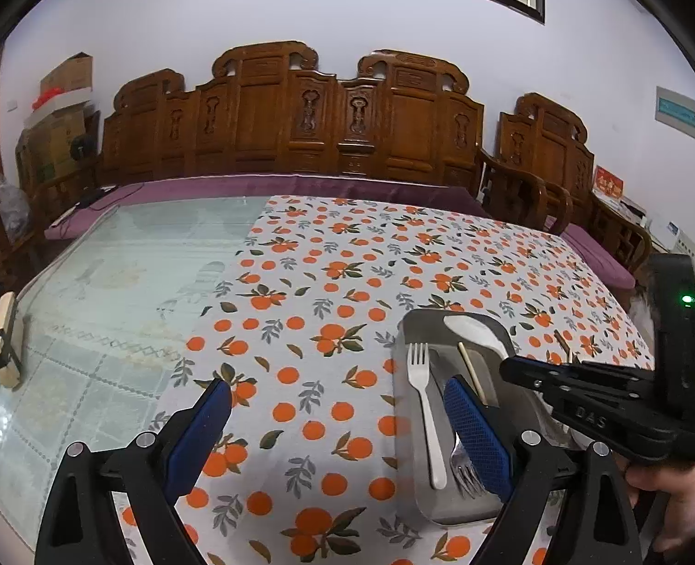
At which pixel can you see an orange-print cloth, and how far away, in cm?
(321, 274), 41.2 cm

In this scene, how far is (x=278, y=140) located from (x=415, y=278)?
107.0 cm

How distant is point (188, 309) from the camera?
33.2 centimetres

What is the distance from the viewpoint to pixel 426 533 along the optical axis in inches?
6.00

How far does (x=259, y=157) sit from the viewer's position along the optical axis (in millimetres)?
1191

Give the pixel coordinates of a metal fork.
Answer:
[466, 468]

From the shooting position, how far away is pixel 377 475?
196mm

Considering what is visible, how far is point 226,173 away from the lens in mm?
1214

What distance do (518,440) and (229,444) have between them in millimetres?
228

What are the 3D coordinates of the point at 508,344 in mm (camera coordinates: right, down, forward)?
(172, 63, 261)

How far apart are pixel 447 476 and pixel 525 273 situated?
43.0 centimetres

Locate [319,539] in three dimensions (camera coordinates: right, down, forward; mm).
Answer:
(-19, 192, 146)

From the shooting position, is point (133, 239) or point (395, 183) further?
point (395, 183)

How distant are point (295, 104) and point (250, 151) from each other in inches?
12.00

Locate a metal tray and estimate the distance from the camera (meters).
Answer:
[431, 510], 0.168 meters

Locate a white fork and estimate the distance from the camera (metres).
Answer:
[424,404], 0.246 metres

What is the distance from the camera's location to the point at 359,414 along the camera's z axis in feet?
0.797

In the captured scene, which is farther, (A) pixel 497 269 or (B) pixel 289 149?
(B) pixel 289 149

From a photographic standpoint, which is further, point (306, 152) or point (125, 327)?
point (306, 152)

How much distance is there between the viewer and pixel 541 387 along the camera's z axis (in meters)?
0.150

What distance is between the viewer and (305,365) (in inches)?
11.15
